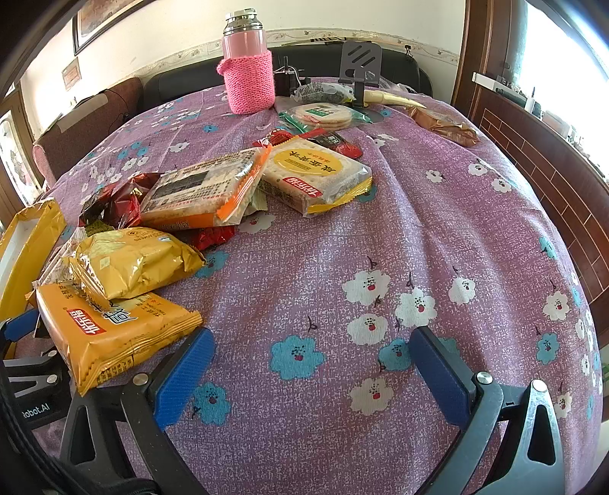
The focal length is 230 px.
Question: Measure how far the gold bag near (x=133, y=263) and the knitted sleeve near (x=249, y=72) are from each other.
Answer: 31.8 cm.

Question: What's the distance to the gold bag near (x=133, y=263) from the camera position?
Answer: 9.8 cm.

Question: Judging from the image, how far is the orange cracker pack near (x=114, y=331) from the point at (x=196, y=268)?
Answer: 6.8 cm.

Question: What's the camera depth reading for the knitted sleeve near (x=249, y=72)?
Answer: 25.4 cm.

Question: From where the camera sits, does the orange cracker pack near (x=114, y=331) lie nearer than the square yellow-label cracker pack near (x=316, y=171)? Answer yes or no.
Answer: Yes.

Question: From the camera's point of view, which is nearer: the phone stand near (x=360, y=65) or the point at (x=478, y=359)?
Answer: The point at (x=478, y=359).

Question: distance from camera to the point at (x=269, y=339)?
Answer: 11.4 cm.

